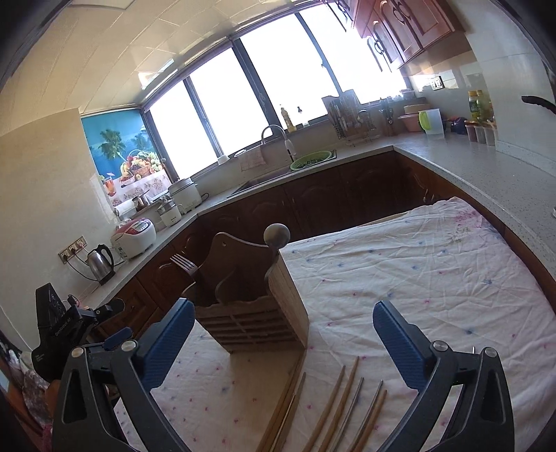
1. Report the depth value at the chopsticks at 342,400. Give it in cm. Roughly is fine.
19 centimetres.
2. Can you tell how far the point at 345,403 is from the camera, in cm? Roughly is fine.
18 centimetres.
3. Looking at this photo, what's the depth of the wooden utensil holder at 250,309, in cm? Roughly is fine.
25 centimetres.
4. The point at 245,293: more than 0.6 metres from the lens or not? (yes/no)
No.
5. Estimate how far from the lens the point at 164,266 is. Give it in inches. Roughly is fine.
46 inches.
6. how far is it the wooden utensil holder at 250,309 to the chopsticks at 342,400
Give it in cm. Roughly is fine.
16 centimetres.
